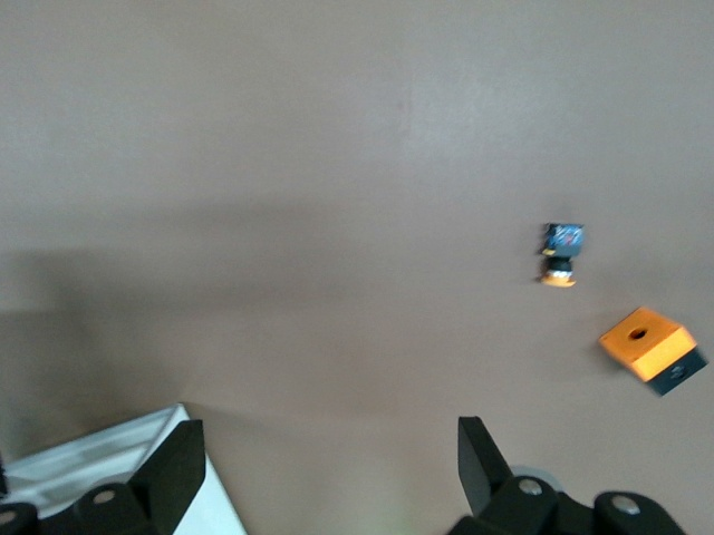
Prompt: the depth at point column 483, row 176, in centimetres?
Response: ~53.3 centimetres

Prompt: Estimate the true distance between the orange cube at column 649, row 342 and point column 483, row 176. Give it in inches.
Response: ~11.3 inches

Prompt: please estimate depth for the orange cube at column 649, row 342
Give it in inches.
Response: ~20.6 inches

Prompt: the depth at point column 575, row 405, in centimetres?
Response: ~61.3 centimetres

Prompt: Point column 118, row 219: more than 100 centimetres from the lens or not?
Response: no

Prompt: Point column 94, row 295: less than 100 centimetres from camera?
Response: yes

